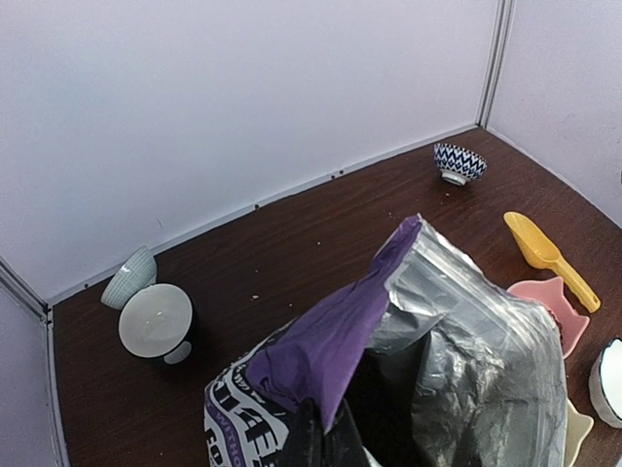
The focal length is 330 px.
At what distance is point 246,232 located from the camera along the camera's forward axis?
1.843 ft

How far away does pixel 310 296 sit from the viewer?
0.47m

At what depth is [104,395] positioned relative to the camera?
14.18 inches

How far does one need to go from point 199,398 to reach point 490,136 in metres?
0.89

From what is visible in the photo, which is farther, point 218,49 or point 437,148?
point 437,148

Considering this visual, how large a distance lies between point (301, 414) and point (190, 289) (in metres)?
0.45

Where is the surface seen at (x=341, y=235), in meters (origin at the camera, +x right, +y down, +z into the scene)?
(0.037, -0.013, 0.546)

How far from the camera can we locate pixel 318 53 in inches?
19.43

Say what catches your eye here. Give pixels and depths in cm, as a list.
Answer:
- zigzag-patterned bowl (459, 161): 56.3 cm

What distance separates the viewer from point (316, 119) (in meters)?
0.58

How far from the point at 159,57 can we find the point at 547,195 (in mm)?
788

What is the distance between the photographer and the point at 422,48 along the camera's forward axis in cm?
58.3

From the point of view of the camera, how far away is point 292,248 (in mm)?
531

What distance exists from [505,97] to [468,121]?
5.17 inches

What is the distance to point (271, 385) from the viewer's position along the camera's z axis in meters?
0.11

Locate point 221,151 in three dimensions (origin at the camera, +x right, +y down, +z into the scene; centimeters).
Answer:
(-16.6, -15.6, 52.2)

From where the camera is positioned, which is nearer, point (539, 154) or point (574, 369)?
point (574, 369)

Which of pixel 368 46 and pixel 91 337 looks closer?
pixel 91 337
